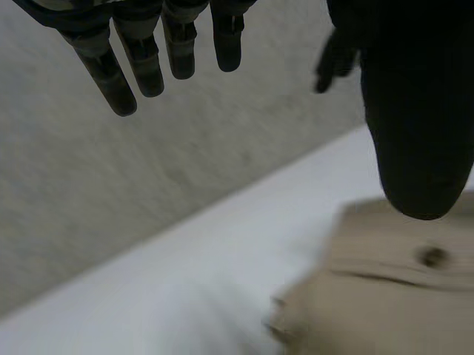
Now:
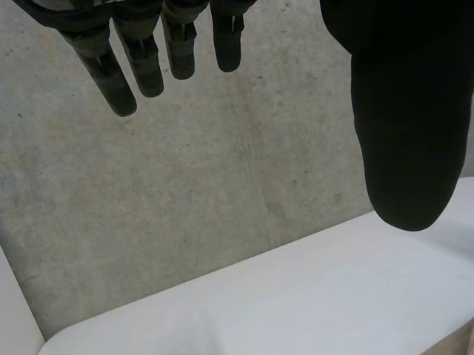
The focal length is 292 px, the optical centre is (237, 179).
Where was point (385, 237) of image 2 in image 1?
[292, 185]
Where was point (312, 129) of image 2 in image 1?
[205, 84]
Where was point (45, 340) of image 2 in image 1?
out of view
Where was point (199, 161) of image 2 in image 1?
[72, 129]
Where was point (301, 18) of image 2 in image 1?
out of view
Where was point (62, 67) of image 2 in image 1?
out of view
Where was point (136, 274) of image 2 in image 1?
[8, 278]
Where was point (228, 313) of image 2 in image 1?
[119, 295]
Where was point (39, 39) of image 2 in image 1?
out of view
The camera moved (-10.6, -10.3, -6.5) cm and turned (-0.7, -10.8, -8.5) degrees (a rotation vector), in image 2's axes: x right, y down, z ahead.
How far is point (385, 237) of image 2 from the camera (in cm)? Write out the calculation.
Match in image 1: (292, 185)
Lens distortion: small
Without the rotation = (292, 185) rotated by (0.7, 10.8, 8.5) degrees = (350, 194)
Shift in y = 194 − 237 = -43 px
Pixels from centre = 194 − 179 = 15 px
Depth = (focal length × move down − pixels from centre × move ahead) / shift = (292 × (-10.3) − 15 × (-6.5)) / (-43) = (-3007.6 − (-97.5)) / (-43) = -2910.1 / (-43) = 67.7 cm
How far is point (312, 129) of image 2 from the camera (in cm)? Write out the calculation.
Match in image 1: (205, 84)
Lens distortion: small
Without the rotation = (205, 84) rotated by (0.7, 10.8, 8.5) degrees = (275, 80)
Shift in y = 80 − 129 = -49 px
Pixels from centre = 80 − 179 = -99 px
Depth = (focal length × move down − pixels from centre × move ahead) / shift = (292 × (-10.3) − (-99) × (-6.5)) / (-49) = (-3007.6 − 643.5) / (-49) = -3651.1 / (-49) = 74.5 cm
